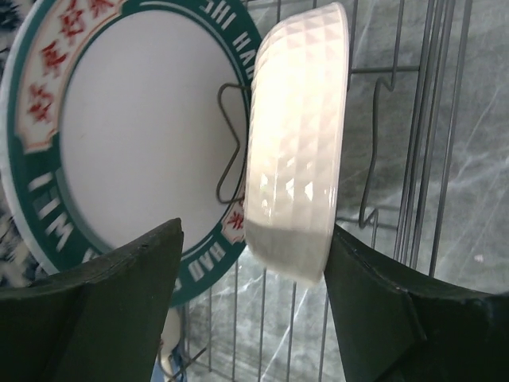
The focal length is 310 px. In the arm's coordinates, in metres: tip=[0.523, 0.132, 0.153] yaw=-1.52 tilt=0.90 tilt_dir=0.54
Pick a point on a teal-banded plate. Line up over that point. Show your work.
Teal-banded plate: pixel (117, 142)
Spot straight below the gripper: (249, 228)
Gap right in the image ≈ -0.064 m
Gap up in the image ≈ 0.041 m
Image right, in the arm's axes = (cos(yaw), sin(yaw)) = (cos(-1.52), sin(-1.52)) = (0.051, -0.999)
Image up, in the arm's axes = (-sin(yaw), cos(yaw)) = (0.999, 0.051)
Move = gap right × image right + gap up × image up = -0.064 × (0.051, -0.999) + 0.041 × (0.999, 0.051) = (0.038, 0.066) m
Goal = tip + move = (0.523, 0.132) + (0.038, 0.066) = (0.561, 0.198) m
Distance to move = √(0.038² + 0.066²) = 0.076 m
Lined up before moving (within 0.02 m)? 0.076 ≥ 0.02, so no
